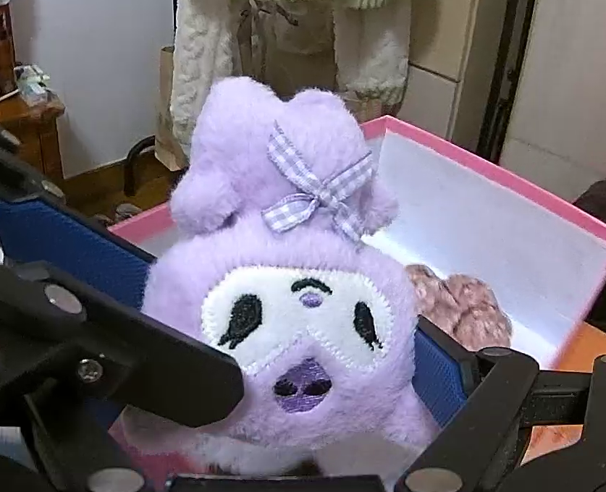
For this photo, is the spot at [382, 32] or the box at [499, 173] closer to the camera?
the box at [499, 173]

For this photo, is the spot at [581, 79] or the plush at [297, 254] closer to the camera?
the plush at [297, 254]

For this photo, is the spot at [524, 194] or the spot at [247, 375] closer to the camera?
the spot at [247, 375]

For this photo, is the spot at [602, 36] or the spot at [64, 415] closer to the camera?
the spot at [64, 415]

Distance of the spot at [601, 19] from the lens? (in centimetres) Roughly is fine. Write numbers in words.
eighty-two centimetres

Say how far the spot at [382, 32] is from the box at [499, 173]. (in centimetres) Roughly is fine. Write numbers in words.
ninety-one centimetres

